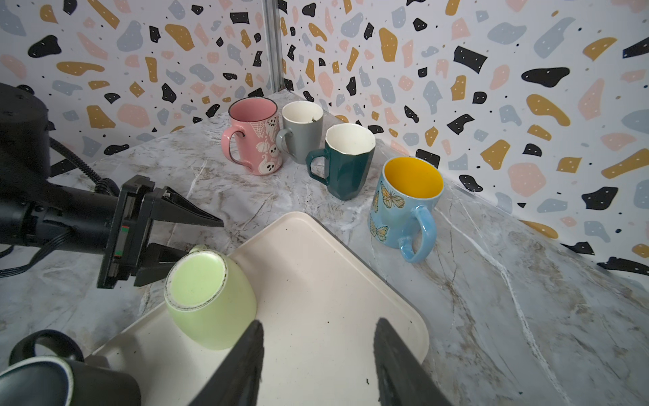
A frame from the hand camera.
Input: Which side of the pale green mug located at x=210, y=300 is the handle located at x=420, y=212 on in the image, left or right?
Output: right
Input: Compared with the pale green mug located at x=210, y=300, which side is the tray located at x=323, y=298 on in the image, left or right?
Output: right
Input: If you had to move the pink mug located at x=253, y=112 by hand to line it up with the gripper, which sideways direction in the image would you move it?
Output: right
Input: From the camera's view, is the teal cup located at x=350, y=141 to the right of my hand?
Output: yep
